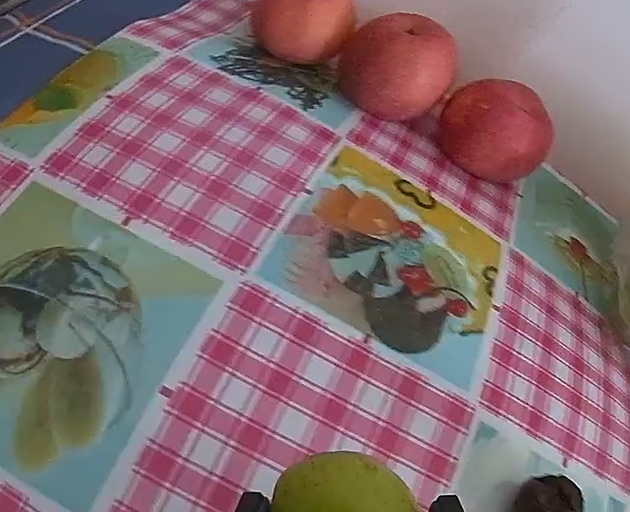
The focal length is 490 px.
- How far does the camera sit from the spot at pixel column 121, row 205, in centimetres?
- 21.7 centimetres
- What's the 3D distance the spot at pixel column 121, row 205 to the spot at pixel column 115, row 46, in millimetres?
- 139 millimetres
